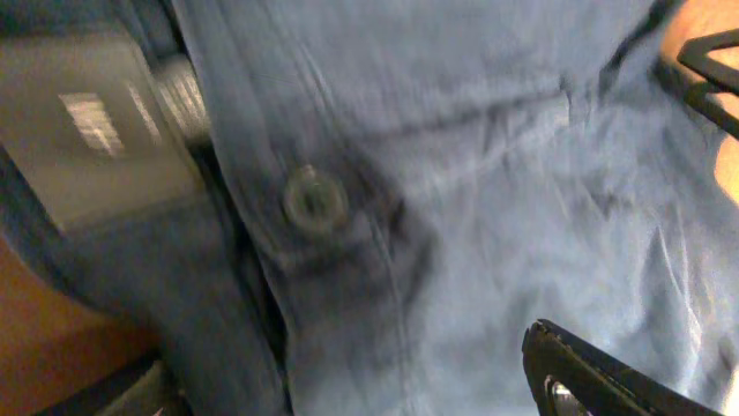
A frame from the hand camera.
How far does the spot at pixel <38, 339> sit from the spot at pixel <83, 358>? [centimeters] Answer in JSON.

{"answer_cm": 0.9}

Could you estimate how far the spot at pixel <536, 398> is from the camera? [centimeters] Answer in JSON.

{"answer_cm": 8.9}

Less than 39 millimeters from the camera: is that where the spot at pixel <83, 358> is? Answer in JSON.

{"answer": false}

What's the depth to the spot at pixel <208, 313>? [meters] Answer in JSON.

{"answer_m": 0.093}

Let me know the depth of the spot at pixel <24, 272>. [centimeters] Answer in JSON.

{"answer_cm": 7.8}

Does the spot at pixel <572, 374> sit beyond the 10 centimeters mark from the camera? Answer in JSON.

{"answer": false}

